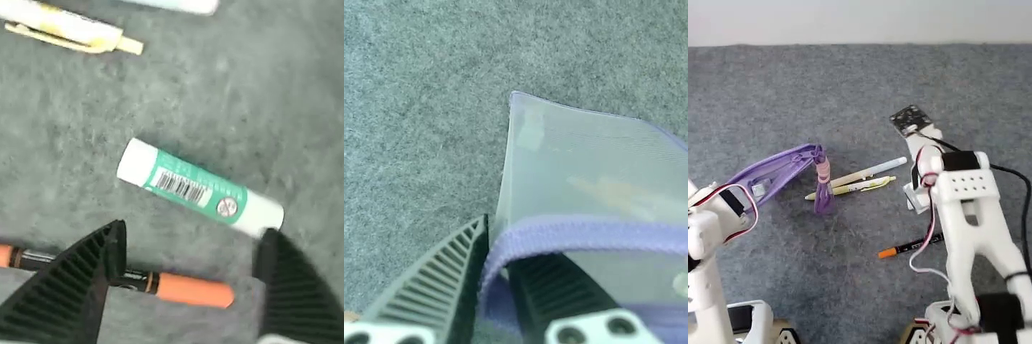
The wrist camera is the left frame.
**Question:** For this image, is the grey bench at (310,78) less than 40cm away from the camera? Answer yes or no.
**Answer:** Yes.

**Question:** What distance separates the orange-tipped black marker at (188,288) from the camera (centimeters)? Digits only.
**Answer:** 18.3

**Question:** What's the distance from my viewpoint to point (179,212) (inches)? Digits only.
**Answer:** 7.3

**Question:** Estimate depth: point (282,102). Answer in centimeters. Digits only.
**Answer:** 18.2

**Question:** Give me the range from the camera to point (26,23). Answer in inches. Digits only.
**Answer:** 6.0

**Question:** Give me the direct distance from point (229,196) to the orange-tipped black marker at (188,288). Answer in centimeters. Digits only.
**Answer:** 5.3

